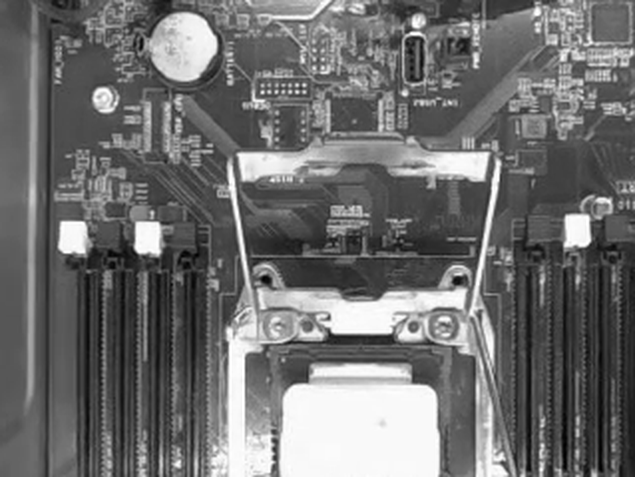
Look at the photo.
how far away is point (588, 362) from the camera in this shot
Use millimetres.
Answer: About 224mm
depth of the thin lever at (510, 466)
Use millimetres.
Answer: About 224mm
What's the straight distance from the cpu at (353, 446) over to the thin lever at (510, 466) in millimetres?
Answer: About 46mm
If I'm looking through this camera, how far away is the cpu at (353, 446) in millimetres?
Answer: About 221mm
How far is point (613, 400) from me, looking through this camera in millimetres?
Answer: About 223mm
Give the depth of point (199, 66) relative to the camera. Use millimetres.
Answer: About 224mm
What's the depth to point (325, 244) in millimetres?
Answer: About 229mm
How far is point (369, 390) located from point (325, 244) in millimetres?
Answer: About 43mm
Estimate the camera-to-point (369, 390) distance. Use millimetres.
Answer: About 221mm
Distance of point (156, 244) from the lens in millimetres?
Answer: About 214mm
